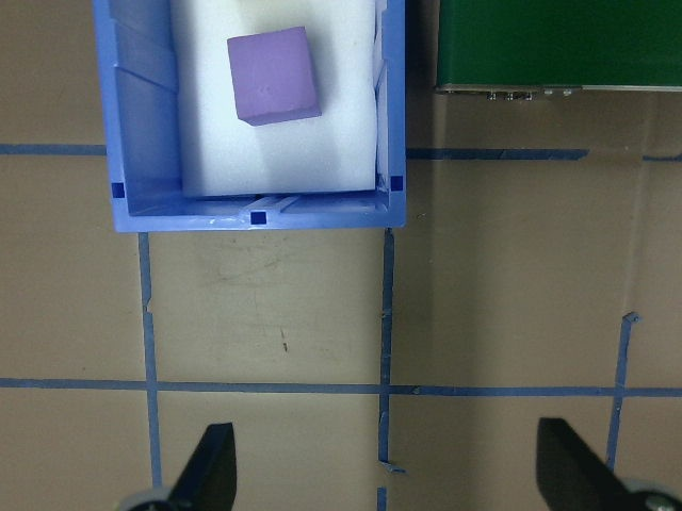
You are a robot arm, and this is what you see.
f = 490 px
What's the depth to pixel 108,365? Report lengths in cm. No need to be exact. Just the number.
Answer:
51
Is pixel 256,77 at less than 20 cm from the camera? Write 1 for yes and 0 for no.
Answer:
0
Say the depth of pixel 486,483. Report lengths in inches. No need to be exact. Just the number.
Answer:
21
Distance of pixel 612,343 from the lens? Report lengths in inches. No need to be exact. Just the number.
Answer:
19
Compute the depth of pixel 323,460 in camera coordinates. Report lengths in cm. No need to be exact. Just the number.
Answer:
53
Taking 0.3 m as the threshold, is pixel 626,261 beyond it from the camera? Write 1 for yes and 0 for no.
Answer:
1
